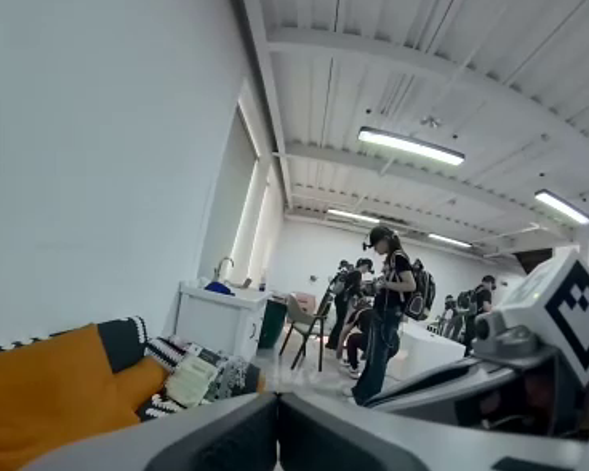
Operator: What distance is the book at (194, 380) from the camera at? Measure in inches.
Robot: About 31.6 inches
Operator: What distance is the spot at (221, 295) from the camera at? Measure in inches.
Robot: About 55.1 inches
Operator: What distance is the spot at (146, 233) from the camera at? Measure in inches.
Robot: About 40.2 inches
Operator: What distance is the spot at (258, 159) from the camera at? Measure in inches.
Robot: About 137.5 inches
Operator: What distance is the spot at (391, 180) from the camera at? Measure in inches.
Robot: About 160.9 inches
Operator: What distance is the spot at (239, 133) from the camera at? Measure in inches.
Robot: About 100.4 inches
